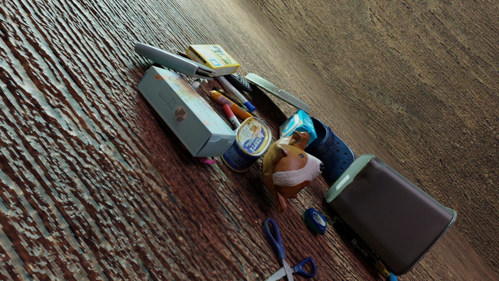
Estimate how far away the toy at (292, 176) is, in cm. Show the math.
Edge pixels: (271, 144), (296, 197)
True span: about 11.2 cm
Apparent span = sqrt((296 - 271)^2 + (197 - 144)^2) = 59 px
Focal length: about 360 px
Distance from the camera = focal length * true span / apparent span = 360 * 11.2 / 59 = 68.3 cm
